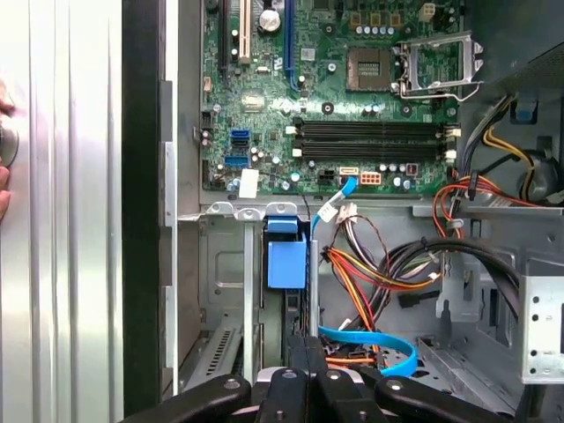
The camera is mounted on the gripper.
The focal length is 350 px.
The blue plastic latch seen at (286, 256) measures 0.8 inches across.
The distance from the camera to the green circuit board comes out to 13.0 inches.
The blue plastic latch seen at (286, 256) is at a depth of 7.7 inches.
